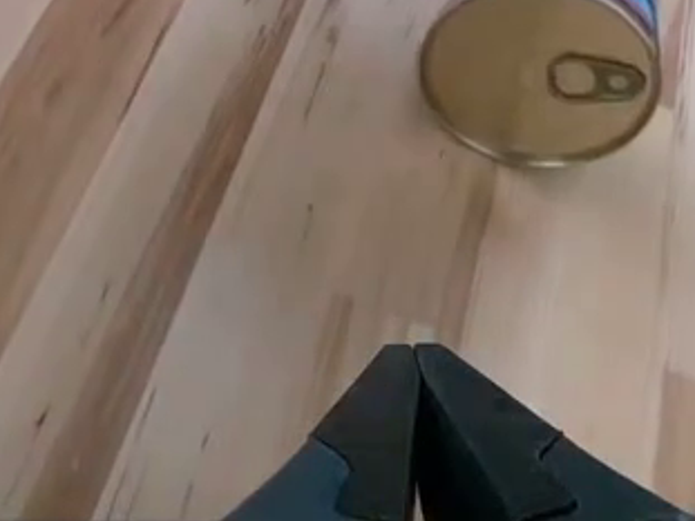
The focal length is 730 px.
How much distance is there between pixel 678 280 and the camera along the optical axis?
11.83 inches

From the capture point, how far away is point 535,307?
10.98 inches

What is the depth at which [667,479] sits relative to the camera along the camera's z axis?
267 millimetres

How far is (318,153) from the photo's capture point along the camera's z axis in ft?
0.914

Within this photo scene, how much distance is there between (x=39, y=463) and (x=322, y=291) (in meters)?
0.106

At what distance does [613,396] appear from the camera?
0.274m

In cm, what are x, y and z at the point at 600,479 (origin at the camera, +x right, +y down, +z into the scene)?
(2.3, 2.0, 6.5)

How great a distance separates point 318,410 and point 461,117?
5.11 inches

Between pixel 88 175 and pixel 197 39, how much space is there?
7.2cm

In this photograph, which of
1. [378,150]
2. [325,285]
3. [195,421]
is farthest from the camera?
[378,150]

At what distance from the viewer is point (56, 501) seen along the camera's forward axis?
0.214 meters

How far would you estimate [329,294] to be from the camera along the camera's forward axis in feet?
0.851

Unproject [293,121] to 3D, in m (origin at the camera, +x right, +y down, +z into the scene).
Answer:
(-0.021, -0.054, 0.281)

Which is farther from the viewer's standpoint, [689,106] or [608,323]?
[689,106]

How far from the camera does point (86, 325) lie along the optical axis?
23.4 centimetres

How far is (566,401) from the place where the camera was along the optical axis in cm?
26.8

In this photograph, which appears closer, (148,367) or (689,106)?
(148,367)

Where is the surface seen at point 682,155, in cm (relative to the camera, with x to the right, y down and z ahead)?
(15.3, -4.8, 32.7)

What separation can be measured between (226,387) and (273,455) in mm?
27

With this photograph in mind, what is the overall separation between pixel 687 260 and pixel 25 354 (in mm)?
259

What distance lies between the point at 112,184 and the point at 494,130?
0.148m

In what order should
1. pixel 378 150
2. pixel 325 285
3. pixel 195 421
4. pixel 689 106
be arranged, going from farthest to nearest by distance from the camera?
pixel 689 106
pixel 378 150
pixel 325 285
pixel 195 421
